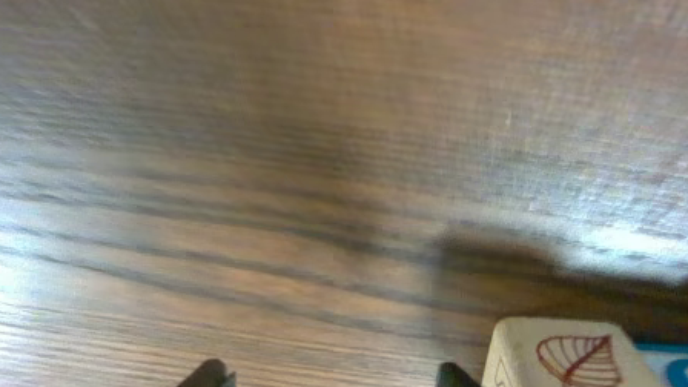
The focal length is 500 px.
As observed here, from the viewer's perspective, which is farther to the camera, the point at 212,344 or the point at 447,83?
the point at 212,344

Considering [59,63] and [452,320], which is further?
[452,320]

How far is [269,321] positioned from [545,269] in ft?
0.22

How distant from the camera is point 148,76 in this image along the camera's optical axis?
0.10 meters

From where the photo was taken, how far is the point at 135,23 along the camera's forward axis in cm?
9.6

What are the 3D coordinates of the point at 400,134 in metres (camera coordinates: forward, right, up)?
(0.104, 0.011, 0.012)

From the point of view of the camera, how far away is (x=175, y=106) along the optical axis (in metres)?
0.10

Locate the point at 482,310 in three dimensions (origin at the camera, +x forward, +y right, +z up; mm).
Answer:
(120, 33, -28)

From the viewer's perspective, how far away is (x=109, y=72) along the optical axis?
0.328 feet

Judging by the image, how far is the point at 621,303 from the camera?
11.8cm

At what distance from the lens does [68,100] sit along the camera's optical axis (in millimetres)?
102

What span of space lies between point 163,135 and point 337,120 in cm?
3.7

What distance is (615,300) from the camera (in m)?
0.12

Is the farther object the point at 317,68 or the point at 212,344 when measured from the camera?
the point at 212,344

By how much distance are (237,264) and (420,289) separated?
4.3cm

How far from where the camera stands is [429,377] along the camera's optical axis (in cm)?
12.7

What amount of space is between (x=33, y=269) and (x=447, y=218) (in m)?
0.10

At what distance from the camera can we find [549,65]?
3.86 inches

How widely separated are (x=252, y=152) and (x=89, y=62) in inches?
1.46

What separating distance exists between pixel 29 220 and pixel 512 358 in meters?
0.11

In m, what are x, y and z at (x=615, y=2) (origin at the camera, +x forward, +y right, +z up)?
(0.094, 0.050, 0.035)
